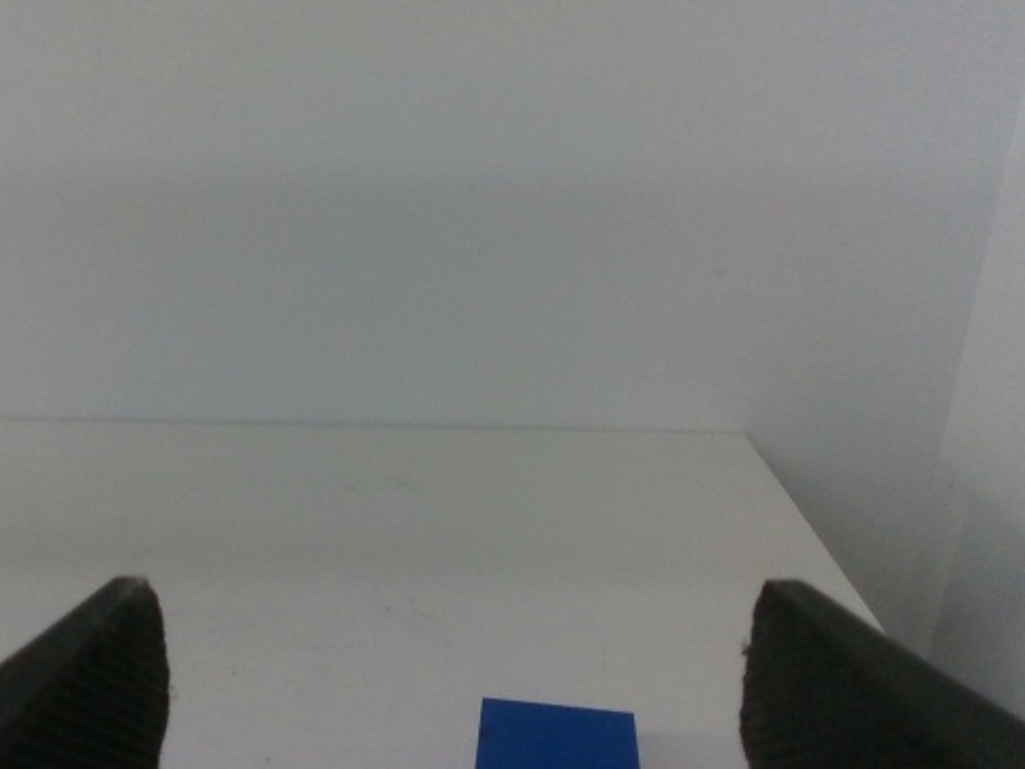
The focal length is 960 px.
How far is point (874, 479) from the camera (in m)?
0.666
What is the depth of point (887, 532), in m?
0.679
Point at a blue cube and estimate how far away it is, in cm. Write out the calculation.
Location: (558, 733)
Edge pixels: (479, 732), (635, 732)
Size in the image = 635 - 479 = 156 px
Actual size ≈ 5.2 cm
Depth = focal length * actual size / size in the image = 960 * 5.2 / 156 = 32.0 cm
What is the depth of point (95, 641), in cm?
9.7
